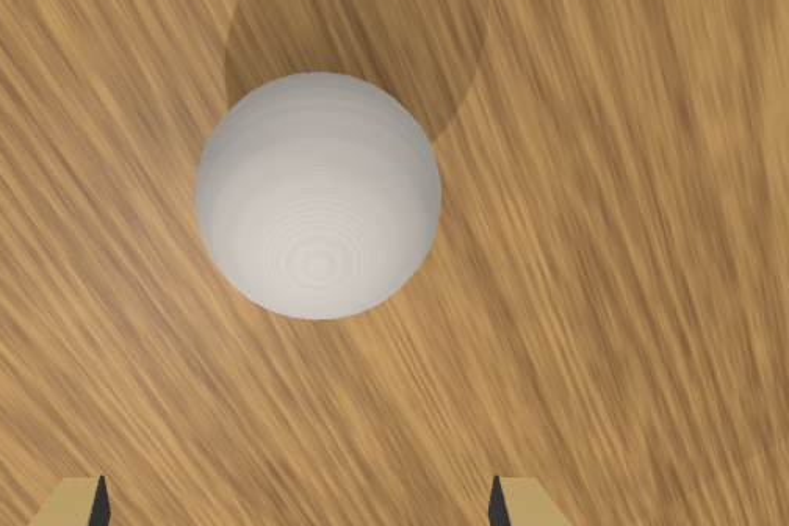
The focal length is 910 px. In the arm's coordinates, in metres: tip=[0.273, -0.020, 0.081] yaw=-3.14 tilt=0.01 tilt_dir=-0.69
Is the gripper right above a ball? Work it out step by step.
Ball: at (318, 196)
Spot straight below the gripper: (301, 234)
Error right in the image ≈ 0.004 m
Error up in the image ≈ 0.008 m
Image right, in the arm's axes = (cos(yaw), sin(yaw)) = (cos(-3.14), sin(-3.14)) = (-1.000, -0.002)
Image up, in the arm's axes = (-sin(yaw), cos(yaw)) = (0.002, -1.000)
Move = error right × image right + error up × image up = 0.004 × (-1.000, -0.002) + 0.008 × (0.002, -1.000) = (-0.004, -0.008) m
Goal = tip + move = (0.273, -0.020) + (-0.004, -0.008) = (0.269, -0.028) m
Distance to move = √((-0.004)² + (-0.008)²) = 0.009 m
Lined up (within 0.02 m)? 0.009 < 0.02, so yes
